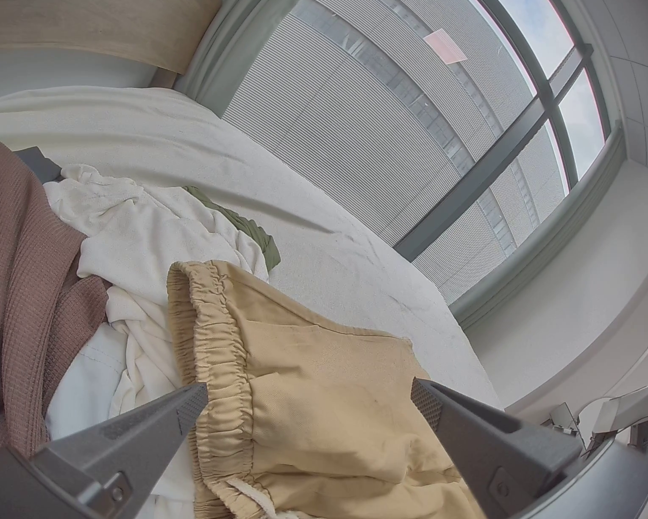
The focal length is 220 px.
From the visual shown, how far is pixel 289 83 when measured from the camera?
0.907 m

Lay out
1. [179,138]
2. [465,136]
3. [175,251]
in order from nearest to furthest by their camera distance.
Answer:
[175,251], [179,138], [465,136]

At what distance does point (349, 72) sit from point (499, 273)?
1669 mm

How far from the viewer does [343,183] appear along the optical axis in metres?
1.223

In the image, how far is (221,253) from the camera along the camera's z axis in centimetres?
19.2

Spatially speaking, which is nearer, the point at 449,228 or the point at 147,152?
the point at 147,152

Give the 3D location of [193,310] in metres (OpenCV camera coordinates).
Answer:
(-0.073, 0.028, 0.108)

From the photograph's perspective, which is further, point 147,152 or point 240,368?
point 147,152

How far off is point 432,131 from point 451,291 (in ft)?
3.890

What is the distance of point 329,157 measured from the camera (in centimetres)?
113.7

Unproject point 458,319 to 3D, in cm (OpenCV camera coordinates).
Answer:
(111.9, 47.5, 163.0)

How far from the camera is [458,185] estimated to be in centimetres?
129.8

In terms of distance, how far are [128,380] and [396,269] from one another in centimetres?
93.2

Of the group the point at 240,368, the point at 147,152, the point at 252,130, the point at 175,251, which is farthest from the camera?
the point at 252,130

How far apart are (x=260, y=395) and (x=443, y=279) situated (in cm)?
178.9

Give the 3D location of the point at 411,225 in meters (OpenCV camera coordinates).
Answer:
(0.591, -0.236, 1.442)

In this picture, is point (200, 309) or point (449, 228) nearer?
point (200, 309)

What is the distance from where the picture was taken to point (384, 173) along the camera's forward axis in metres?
1.227

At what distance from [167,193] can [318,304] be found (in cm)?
25.8

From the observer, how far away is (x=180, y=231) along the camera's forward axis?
0.170m

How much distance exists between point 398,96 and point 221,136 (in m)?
0.950

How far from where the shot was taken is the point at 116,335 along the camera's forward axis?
0.302 ft

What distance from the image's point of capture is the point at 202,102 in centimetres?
78.1
